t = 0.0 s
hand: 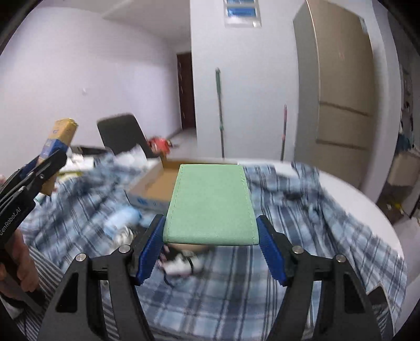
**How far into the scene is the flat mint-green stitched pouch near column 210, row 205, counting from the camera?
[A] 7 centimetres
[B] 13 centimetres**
B

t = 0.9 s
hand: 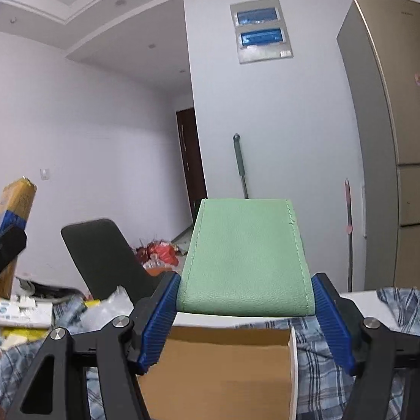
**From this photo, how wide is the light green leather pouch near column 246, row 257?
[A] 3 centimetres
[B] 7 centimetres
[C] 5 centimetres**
B

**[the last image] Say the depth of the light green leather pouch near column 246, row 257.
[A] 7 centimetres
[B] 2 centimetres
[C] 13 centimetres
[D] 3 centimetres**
C

